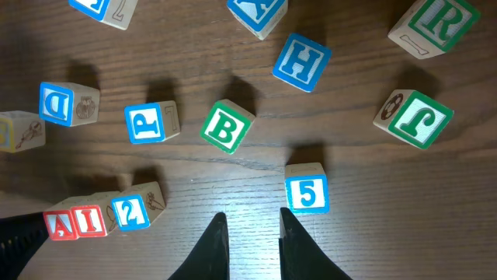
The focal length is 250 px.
Q1. left or right of the gripper, the green block at (423, 117)? Answer in a sentence.
A1. That's right.

Q2. Camera view: the cube at (228, 123) left or right of the gripper? Tell me briefly.
A2. Left, I think.

Q3. how far forward along the gripper's pointing direction is the cube at (228, 123) relative to the finger tips
(in millimetres) Tell me briefly.
A3. Still 99 mm.

